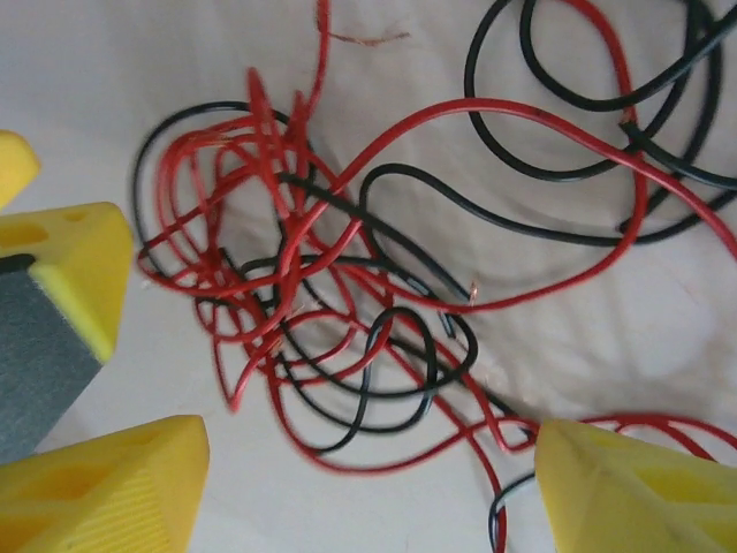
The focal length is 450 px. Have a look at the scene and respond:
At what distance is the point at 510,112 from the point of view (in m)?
0.128

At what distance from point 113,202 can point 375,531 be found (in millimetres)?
200

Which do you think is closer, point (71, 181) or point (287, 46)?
point (287, 46)

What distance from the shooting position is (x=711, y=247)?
0.444 ft

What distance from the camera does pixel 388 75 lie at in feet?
0.510

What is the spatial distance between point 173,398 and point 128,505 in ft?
0.611

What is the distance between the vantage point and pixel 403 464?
0.192 m

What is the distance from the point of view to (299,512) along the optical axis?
22.6cm

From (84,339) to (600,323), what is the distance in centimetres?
15.2

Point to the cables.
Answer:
(335,300)

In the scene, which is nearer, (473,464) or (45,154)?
(473,464)

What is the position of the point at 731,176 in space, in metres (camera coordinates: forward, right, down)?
(0.129, 0.105, -0.029)

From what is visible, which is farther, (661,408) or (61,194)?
(61,194)

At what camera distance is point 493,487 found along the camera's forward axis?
0.591ft

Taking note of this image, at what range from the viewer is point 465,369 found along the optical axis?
0.543 feet

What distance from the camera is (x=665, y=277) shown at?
0.465 ft

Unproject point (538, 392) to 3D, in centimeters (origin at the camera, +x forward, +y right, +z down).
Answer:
(16.6, 6.3, 4.3)

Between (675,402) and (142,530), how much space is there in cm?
16.0
